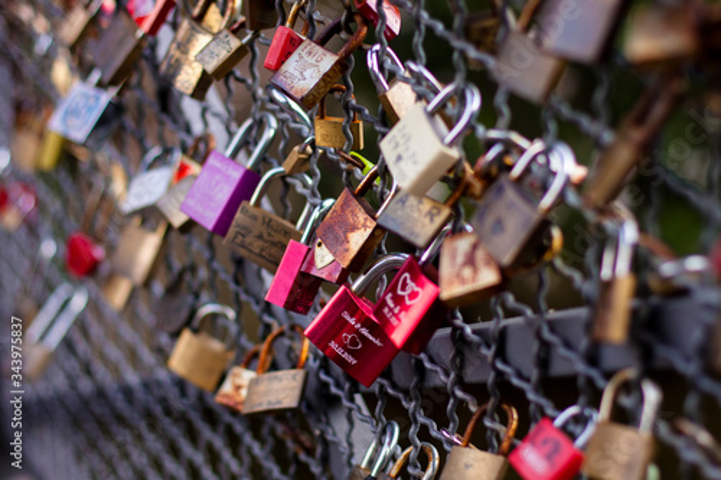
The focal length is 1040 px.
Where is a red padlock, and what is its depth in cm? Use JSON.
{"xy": [356, 327], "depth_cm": 53.8}
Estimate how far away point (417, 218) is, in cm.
49.4
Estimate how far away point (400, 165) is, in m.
0.487
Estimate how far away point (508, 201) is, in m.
0.450
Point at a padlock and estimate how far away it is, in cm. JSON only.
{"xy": [616, 281], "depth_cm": 43.3}
